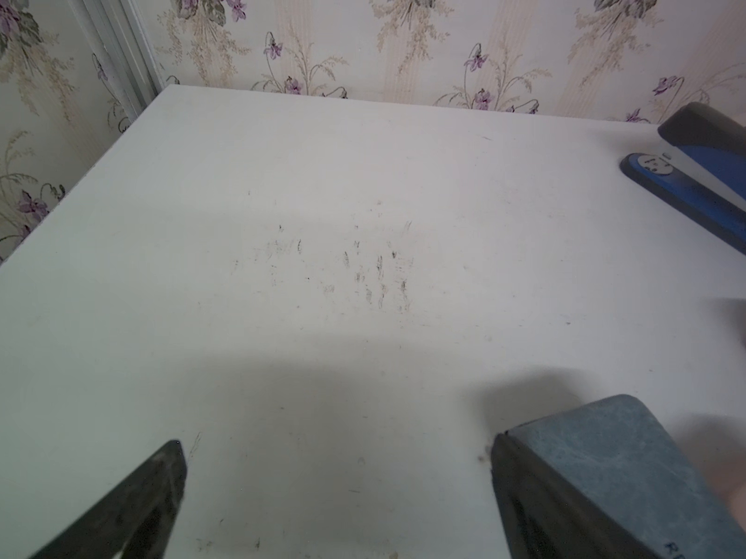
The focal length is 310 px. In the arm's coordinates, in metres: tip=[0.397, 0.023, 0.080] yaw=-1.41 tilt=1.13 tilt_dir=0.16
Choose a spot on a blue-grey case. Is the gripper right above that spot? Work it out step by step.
Blue-grey case: at (618, 459)
Spot straight below the gripper: (345, 486)
Offset right in the image ≈ 0.117 m
Offset up in the image ≈ 0.004 m
Image right, in the arm's axes = (cos(yaw), sin(yaw)) = (cos(-1.41), sin(-1.41)) = (0.160, -0.987)
Image up, in the arm's axes = (-sin(yaw), cos(yaw)) = (0.987, 0.160)
Move = offset right · image right + offset up · image up = 0.117 · (0.160, -0.987) + 0.004 · (0.987, 0.160) = (0.023, -0.115) m
Goal = tip + move = (0.397, 0.023) + (0.023, -0.115) = (0.420, -0.092) m
Length of the move = √(0.023² + (-0.115)²) = 0.117 m
Lined up (within 0.02 m)? 0.117 ≥ 0.02, so no
